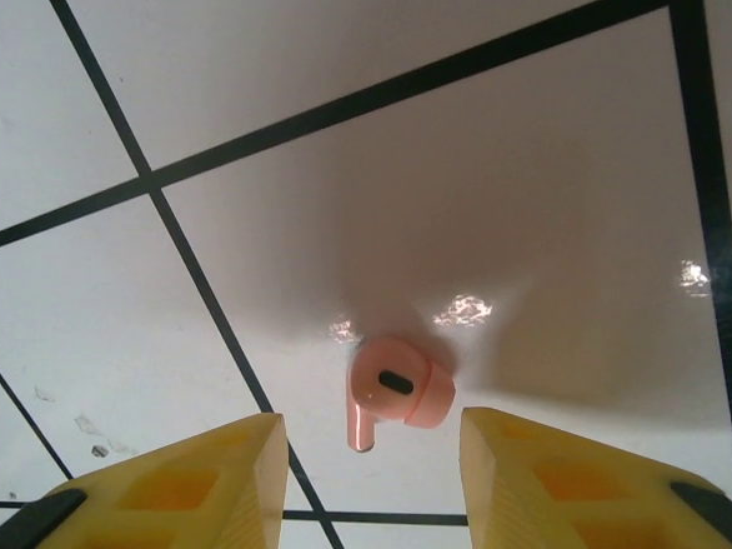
- Would denying that the pink earbud at <395, 383> is to the left of the tile at <217, 43> be a mistake?
- no
- Moving the tile at <217, 43> the greatest distance sideways to touch a side border, which border, left or right, would it touch?
- right
